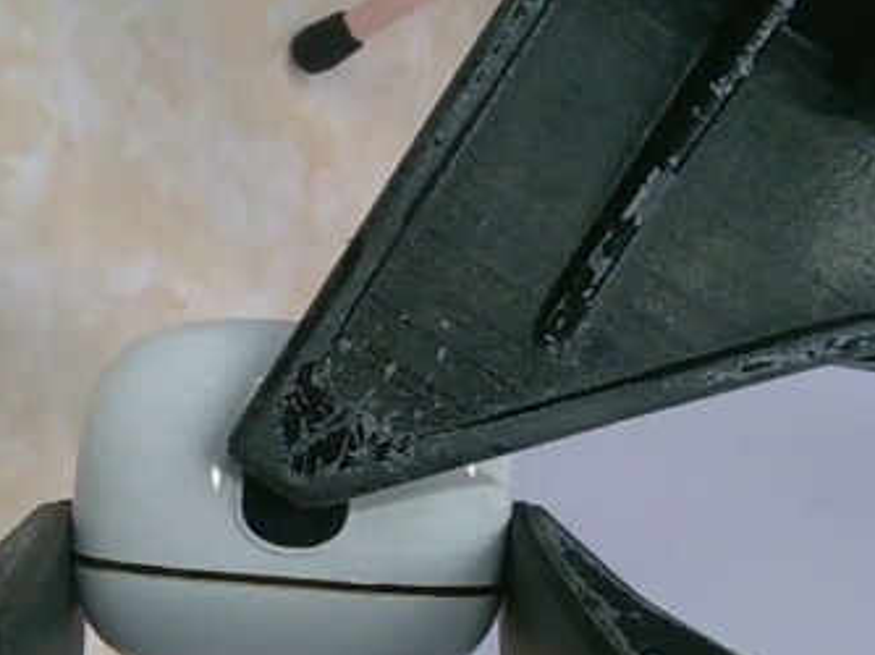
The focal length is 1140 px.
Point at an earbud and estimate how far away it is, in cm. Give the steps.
Location: (258, 593)
Endpoints: (78, 490), (503, 527)
Size in the image = √((503 - 78)² + (527 - 490)²) = 427 px
Actual size ≈ 5.0 cm
Distance = focal length × actual size / size in the image = 1140 × 5.0 / 427 = 13.3 cm
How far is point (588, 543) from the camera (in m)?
0.63
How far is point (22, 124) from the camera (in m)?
0.36
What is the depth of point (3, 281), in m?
0.37
